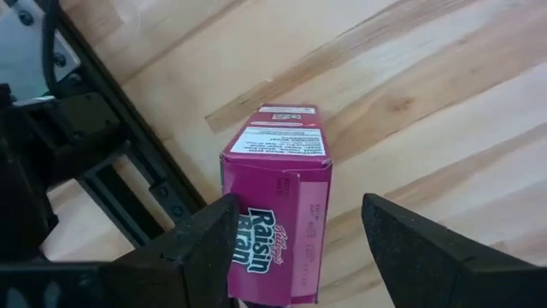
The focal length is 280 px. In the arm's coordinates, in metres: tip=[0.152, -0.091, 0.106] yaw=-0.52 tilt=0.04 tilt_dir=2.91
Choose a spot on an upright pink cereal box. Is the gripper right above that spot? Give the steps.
Upright pink cereal box: pixel (278, 201)
Spot straight below the gripper: (301, 204)
Error right in the picture ≈ -0.009 m
Error up in the picture ≈ 0.005 m
Picture right, in the arm's axes = (cos(yaw), sin(yaw)) = (cos(-0.52), sin(-0.52)) = (0.868, -0.497)
Picture up, in the arm's axes = (-sin(yaw), cos(yaw)) = (0.497, 0.868)
Move = error right × picture right + error up × picture up = -0.009 × (0.868, -0.497) + 0.005 × (0.497, 0.868) = (-0.005, 0.009) m
New position = tip + move = (0.152, -0.091) + (-0.005, 0.009) = (0.147, -0.082) m
Distance to move = √((-0.005)² + 0.009²) = 0.010 m
Lined up (within 0.02 m)? 0.010 < 0.02, so yes
